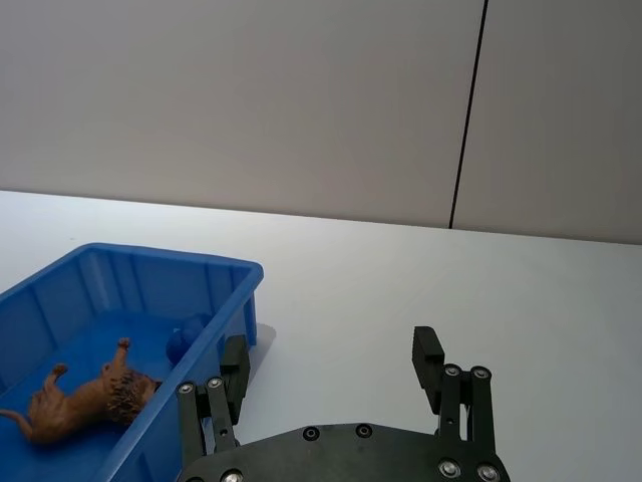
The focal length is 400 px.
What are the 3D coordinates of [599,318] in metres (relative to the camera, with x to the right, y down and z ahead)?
(0.279, 0.077, 0.390)

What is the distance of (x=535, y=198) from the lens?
0.531 meters

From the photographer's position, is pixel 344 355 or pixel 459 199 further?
pixel 459 199

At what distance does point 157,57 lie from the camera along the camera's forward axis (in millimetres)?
540

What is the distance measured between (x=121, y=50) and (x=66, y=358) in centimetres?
42.8

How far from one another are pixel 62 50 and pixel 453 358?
649mm

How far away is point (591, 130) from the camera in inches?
18.87

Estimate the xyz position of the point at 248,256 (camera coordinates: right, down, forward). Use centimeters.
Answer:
(-9.0, 1.9, 49.8)

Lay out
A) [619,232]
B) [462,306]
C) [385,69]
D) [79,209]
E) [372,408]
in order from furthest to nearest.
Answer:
[79,209] → [619,232] → [385,69] → [462,306] → [372,408]

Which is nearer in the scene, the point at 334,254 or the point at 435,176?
the point at 334,254

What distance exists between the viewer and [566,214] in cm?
53.4

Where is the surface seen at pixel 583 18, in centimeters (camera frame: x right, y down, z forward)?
(29.0, -24.5, 43.0)

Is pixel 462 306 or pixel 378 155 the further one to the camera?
pixel 378 155

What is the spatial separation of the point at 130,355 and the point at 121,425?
72 mm

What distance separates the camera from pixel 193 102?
1.841ft

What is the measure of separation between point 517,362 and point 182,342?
0.920ft

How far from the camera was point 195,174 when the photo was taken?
0.614 m

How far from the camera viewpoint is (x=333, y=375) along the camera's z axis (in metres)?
0.326

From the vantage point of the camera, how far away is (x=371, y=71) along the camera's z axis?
498 millimetres

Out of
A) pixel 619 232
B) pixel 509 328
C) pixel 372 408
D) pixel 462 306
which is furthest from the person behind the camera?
pixel 619 232

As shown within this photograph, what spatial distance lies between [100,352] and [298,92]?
38.5 centimetres

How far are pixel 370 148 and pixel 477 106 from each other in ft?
0.472

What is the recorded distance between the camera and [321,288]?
435 mm
